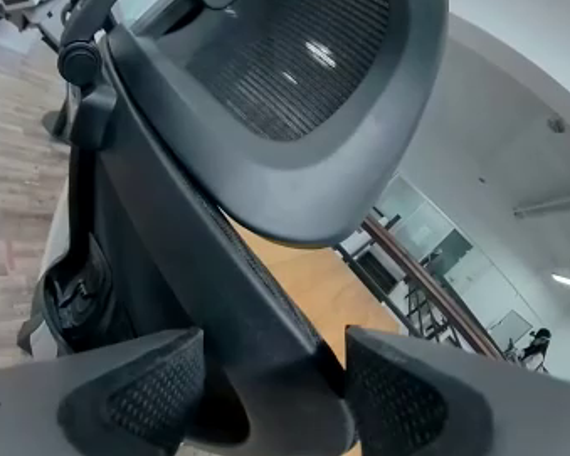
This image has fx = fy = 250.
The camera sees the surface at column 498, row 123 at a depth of 2.592 meters.
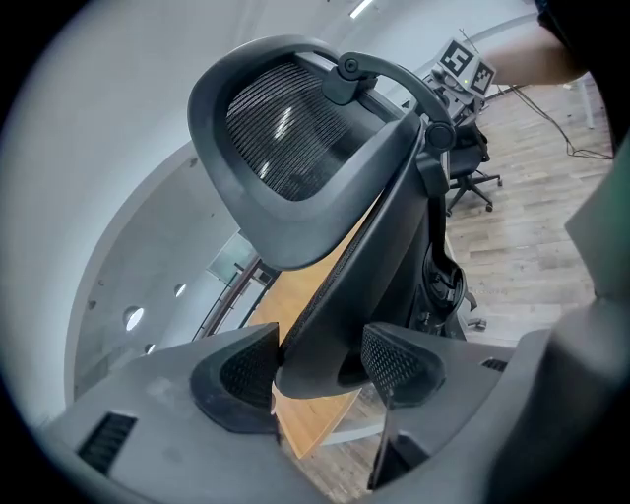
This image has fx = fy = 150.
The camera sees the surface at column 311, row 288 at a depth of 0.666 meters.
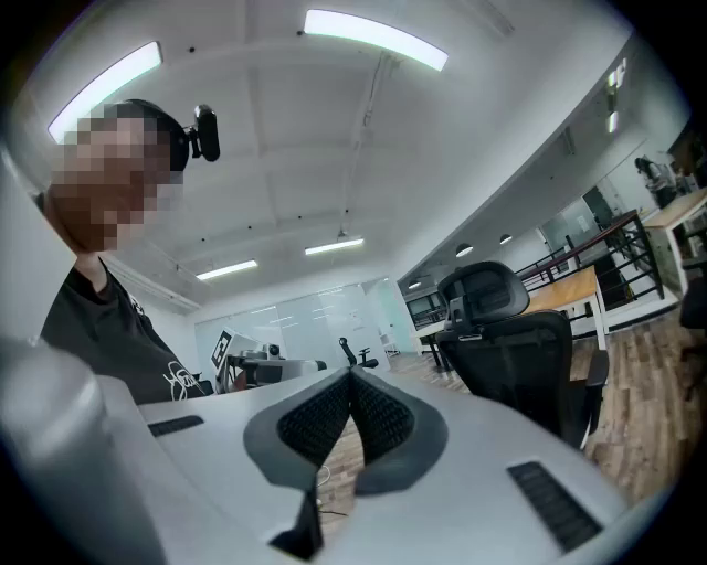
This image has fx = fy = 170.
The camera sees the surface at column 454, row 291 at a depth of 0.521 meters.
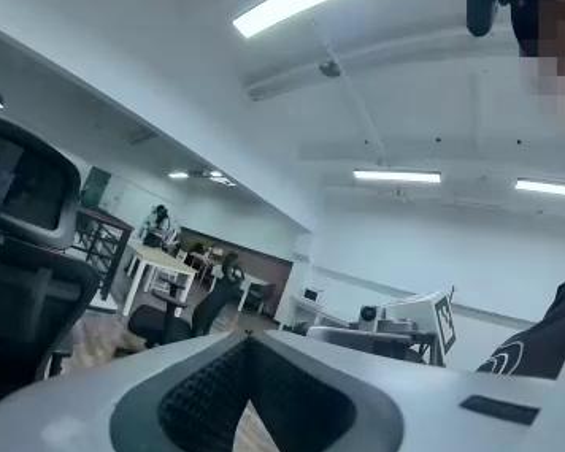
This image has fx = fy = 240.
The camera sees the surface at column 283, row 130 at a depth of 3.953 meters.
